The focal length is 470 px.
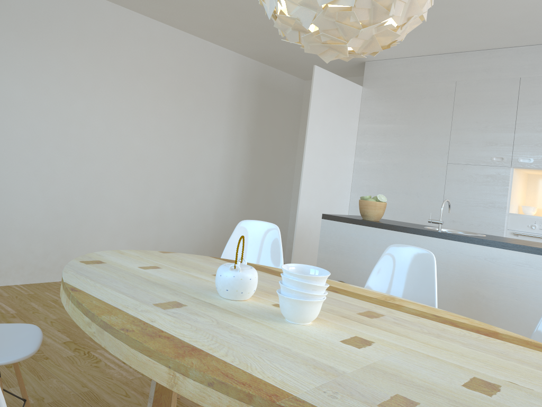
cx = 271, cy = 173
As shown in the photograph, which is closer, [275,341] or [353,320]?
[275,341]

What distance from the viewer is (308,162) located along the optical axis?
487 cm

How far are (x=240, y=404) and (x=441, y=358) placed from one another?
60cm

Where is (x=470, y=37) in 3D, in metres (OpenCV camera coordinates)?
(1.86, -1.27, 4.38)

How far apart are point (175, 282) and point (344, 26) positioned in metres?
1.07

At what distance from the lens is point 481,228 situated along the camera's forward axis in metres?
4.53

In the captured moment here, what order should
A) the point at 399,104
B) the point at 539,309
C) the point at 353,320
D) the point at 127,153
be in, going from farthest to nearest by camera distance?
the point at 399,104 > the point at 127,153 > the point at 539,309 > the point at 353,320

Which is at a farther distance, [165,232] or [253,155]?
[253,155]

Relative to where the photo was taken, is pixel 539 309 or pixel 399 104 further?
pixel 399 104

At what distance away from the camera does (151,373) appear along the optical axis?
1061 mm

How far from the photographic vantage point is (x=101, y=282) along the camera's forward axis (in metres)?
1.61

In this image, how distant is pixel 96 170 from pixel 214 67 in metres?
1.91

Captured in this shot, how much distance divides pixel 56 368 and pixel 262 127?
4240mm

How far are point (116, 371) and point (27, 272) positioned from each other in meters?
2.04

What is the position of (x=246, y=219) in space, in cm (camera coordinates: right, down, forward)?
(-32, 60, 619)

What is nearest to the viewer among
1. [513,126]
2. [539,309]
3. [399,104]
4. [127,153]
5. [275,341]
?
[275,341]

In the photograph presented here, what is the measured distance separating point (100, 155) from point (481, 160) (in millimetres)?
3730

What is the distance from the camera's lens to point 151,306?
1.39 m

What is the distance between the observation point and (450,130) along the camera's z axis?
190 inches

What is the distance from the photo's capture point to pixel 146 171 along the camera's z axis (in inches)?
196

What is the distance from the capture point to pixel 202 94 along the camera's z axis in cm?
549

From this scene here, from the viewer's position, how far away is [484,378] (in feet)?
3.69

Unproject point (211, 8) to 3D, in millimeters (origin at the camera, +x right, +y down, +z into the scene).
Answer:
(-554, -1553, 4396)
